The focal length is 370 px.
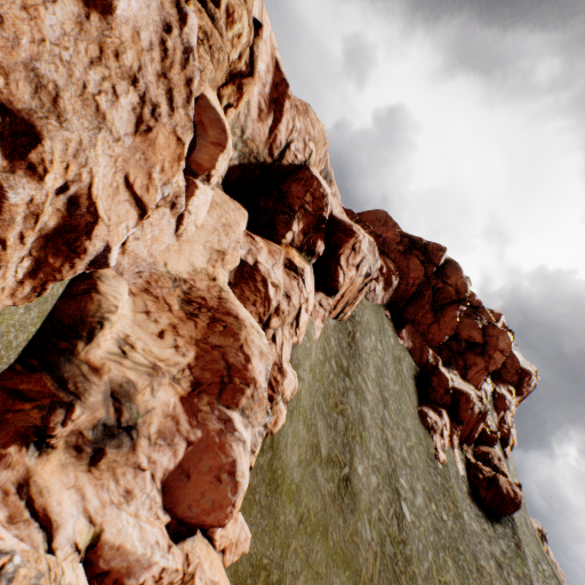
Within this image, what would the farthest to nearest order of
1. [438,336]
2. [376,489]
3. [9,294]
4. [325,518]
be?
[438,336] → [376,489] → [325,518] → [9,294]

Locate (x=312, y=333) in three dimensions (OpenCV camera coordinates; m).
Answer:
(1.26, 2.47, 22.06)

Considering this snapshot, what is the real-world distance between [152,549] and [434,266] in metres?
45.3

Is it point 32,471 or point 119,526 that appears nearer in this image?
point 32,471

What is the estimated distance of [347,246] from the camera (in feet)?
76.3

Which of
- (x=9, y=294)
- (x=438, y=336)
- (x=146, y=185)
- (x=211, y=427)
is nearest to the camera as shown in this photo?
(x=9, y=294)

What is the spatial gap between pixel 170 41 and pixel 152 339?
269 inches

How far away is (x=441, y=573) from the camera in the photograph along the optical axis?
27.0 meters

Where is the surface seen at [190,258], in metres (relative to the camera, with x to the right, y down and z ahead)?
(-3.55, -1.17, 13.00)

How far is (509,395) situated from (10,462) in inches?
2805

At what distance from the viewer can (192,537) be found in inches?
363

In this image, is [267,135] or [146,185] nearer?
[146,185]

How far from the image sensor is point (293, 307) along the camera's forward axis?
59.2 ft

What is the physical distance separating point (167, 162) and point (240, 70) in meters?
10.2

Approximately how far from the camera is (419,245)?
46.7 meters

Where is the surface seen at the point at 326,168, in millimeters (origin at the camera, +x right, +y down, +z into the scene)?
(2525, -9032, 26822)

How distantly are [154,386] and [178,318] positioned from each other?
2.44 meters

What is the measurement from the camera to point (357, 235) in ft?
75.3

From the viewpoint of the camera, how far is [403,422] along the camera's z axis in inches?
1323

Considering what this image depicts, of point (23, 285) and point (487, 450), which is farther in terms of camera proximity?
point (487, 450)

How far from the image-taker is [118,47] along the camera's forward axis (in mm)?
6160

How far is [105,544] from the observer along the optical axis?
7327 millimetres

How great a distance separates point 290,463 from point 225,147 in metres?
13.9
